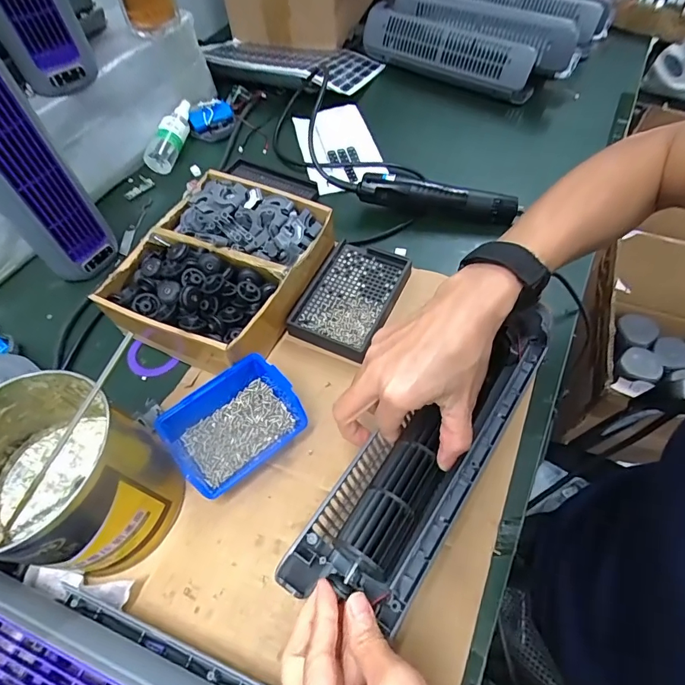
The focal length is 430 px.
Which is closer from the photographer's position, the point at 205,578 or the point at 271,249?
the point at 205,578

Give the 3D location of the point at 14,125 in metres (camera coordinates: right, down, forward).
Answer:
(-0.300, -0.198, 0.394)

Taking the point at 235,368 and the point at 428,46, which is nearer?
the point at 235,368

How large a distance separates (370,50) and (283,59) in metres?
0.201

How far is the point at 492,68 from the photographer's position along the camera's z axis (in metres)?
0.770

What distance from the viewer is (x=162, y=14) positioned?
1.987 feet

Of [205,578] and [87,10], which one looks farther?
[87,10]

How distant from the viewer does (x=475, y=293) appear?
0.292 m

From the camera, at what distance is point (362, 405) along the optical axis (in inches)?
12.38

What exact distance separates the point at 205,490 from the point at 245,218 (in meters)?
0.275

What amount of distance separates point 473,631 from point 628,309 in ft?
2.906

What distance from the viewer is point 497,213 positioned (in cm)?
54.1

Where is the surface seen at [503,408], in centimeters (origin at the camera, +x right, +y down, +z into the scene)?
(13.5, 5.5, 36.2)

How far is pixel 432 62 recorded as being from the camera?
2.571ft

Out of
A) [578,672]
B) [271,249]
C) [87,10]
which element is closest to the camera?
[578,672]

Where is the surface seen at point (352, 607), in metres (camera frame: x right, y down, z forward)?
(0.006, 0.168, 0.274)

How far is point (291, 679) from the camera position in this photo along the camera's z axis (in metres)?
0.258

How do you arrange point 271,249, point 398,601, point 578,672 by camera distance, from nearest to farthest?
1. point 398,601
2. point 578,672
3. point 271,249

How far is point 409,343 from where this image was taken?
29.7cm

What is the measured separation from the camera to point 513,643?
0.354 metres

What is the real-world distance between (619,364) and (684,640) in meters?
0.696

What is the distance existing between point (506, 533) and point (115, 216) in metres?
0.594

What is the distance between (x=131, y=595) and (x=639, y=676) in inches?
15.21
